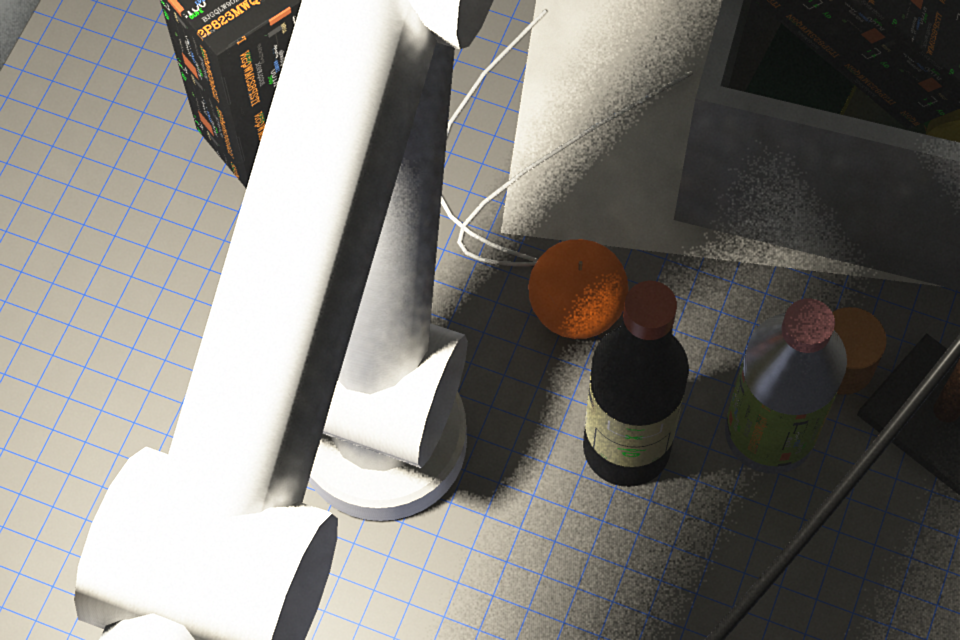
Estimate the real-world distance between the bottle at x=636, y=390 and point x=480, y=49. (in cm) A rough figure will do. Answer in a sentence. Point x=480, y=49 lies at a distance from the bottle at x=636, y=390 of about 39 centimetres.
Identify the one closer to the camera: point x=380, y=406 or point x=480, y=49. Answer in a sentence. Checking point x=380, y=406 against point x=480, y=49, the one with less depth is point x=380, y=406.
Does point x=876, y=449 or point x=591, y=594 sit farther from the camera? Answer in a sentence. Out of point x=876, y=449 and point x=591, y=594, the one further from the camera is point x=591, y=594.
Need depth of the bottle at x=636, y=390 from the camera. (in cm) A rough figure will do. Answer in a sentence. Relative to the camera, the bottle at x=636, y=390 sits at a depth of 117 centimetres.
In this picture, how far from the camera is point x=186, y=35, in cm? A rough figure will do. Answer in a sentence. The distance from the camera to point x=186, y=35 comes out to 127 centimetres.
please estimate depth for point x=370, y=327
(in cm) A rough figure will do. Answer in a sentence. Relative to the camera, point x=370, y=327 sits at a depth of 112 centimetres.
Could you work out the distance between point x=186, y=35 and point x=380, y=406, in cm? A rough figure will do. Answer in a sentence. The direct distance between point x=186, y=35 and point x=380, y=406 works out to 29 centimetres.
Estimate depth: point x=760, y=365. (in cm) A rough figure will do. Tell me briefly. Point x=760, y=365 appears at a camera distance of 120 centimetres.
